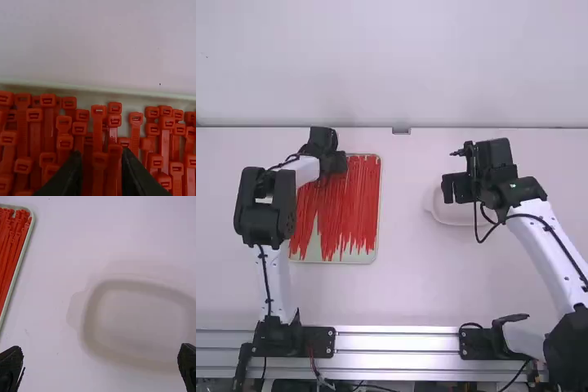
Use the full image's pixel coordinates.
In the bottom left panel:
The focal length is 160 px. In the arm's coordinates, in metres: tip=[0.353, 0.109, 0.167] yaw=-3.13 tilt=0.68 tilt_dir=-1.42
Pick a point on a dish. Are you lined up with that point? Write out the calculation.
Dish: at (141, 317)
Spot straight below the gripper: (114, 337)
Gap right in the image ≈ 0.048 m
Gap up in the image ≈ 0.033 m
Image right, in the arm's axes = (cos(yaw), sin(yaw)) = (cos(-3.13), sin(-3.13)) = (-1.000, -0.012)
Image up, in the arm's axes = (-sin(yaw), cos(yaw)) = (0.012, -1.000)
Move = gap right × image right + gap up × image up = 0.048 × (-1.000, -0.012) + 0.033 × (0.012, -1.000) = (-0.048, -0.034) m
Target = tip + move = (0.353, 0.109) + (-0.048, -0.034) = (0.305, 0.075) m
Length of the move = √((-0.048)² + (-0.034)²) = 0.059 m
Lined up (within 0.02 m)? 0.059 ≥ 0.02, so no
